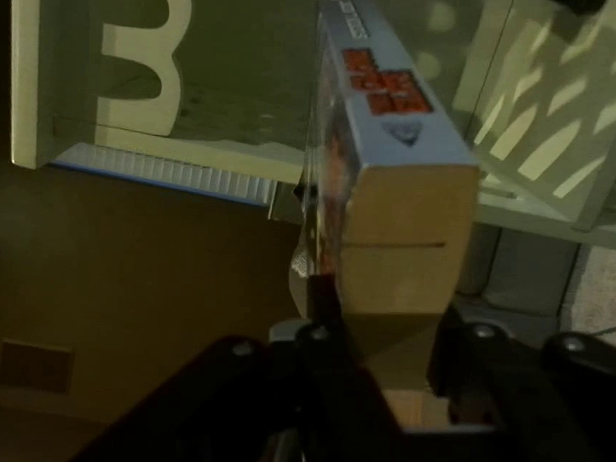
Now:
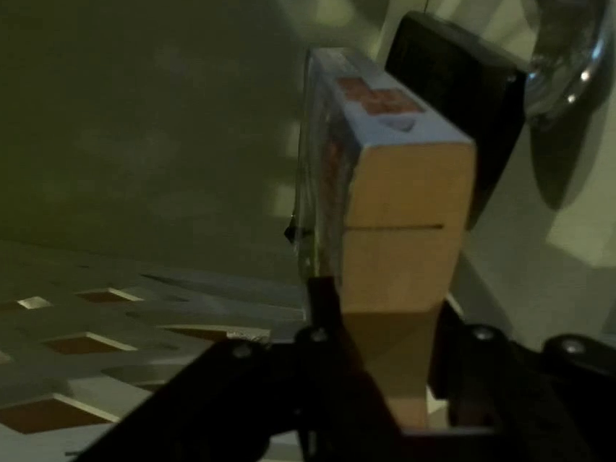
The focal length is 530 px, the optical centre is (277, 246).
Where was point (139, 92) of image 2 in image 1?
out of view
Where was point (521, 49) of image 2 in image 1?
out of view
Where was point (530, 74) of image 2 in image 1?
out of view
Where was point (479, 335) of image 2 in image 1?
on the gripper
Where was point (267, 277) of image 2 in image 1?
hidden
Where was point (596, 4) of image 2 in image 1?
out of view
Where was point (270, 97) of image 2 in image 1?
out of view
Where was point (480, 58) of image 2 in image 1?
out of view
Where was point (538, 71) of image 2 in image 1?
out of view
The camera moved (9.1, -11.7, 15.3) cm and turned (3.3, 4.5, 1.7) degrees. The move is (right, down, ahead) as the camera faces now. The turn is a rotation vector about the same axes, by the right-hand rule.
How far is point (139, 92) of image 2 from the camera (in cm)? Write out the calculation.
In image 1: out of view, so can't triangulate
Depth ≈ 35.2 cm
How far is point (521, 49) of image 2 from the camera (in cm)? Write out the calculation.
In image 1: out of view, so can't triangulate
Depth ≈ 22.0 cm
